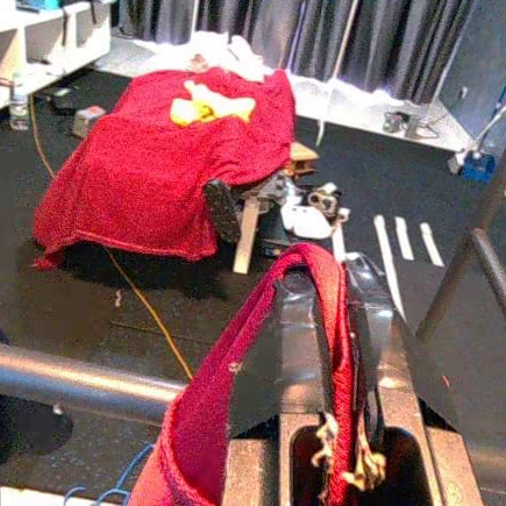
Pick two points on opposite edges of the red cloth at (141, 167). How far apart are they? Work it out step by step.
True size ≈ 61.8 cm
Edge pixels: (60, 171), (286, 160)
Apparent size = √((286 − 60)² + (171 − 160)²) = 226 px
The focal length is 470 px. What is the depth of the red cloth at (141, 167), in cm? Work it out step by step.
Distance from the camera = focal length × true size ÷ apparent size = 470 × 61.8 ÷ 226 = 128.5 cm
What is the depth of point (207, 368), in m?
0.106
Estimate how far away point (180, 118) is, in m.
1.311
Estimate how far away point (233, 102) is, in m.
1.351
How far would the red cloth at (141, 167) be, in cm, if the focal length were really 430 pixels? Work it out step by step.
Distance from the camera = focal length × true size ÷ apparent size = 430 × 61.8 ÷ 226 = 117.6 cm
